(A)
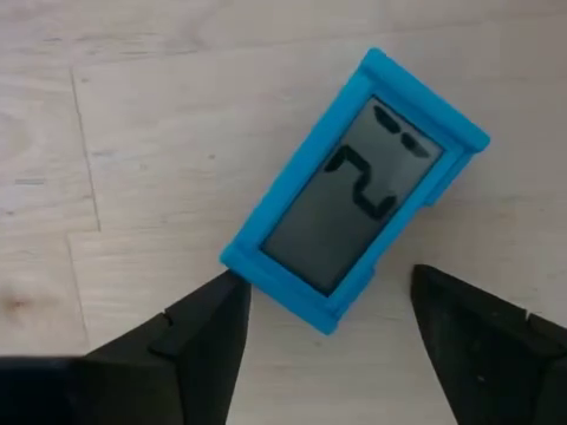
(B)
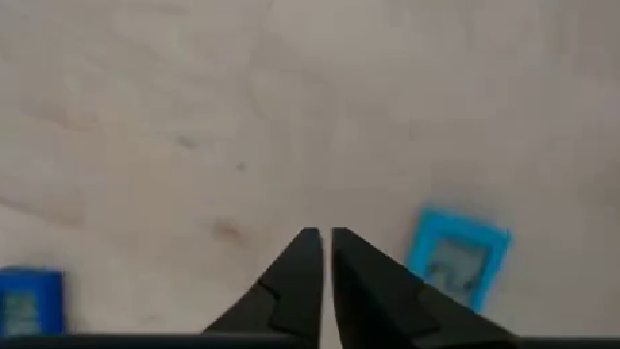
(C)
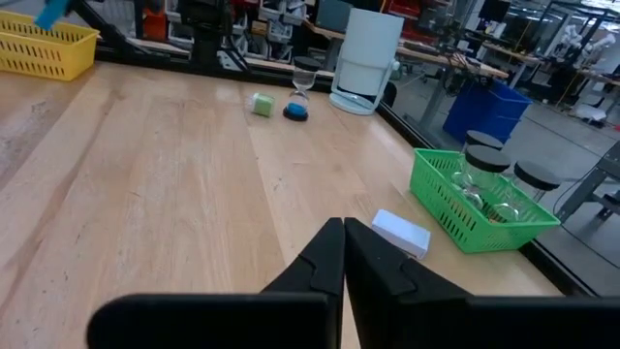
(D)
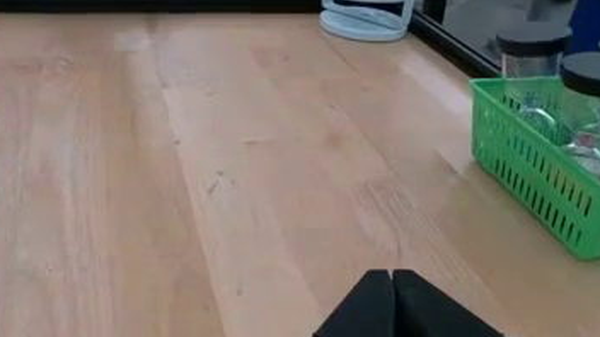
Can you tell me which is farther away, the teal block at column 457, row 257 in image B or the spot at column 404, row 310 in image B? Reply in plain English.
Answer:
Of the pair the teal block at column 457, row 257 in image B and the spot at column 404, row 310 in image B, the one farther out is the teal block at column 457, row 257 in image B.
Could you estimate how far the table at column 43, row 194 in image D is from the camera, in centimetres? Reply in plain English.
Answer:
The table at column 43, row 194 in image D appears at a camera distance of 33.5 cm.
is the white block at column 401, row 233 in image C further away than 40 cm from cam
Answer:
no
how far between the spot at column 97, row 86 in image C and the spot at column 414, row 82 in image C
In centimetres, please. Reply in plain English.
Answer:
From the spot at column 97, row 86 in image C to the spot at column 414, row 82 in image C it is 417.5 cm.
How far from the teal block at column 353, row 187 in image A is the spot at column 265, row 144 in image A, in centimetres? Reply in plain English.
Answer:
Between the spot at column 265, row 144 in image A and the teal block at column 353, row 187 in image A, the distance is 2.9 cm.
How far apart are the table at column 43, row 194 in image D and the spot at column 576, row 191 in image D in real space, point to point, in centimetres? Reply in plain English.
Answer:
The straight-line distance between the table at column 43, row 194 in image D and the spot at column 576, row 191 in image D is 30.8 cm.
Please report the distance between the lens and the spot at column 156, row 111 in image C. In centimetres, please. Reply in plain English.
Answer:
From the lens, the spot at column 156, row 111 in image C is about 45.5 cm away.
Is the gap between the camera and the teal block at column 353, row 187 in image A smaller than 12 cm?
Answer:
yes
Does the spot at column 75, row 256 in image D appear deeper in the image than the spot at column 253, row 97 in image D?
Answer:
no
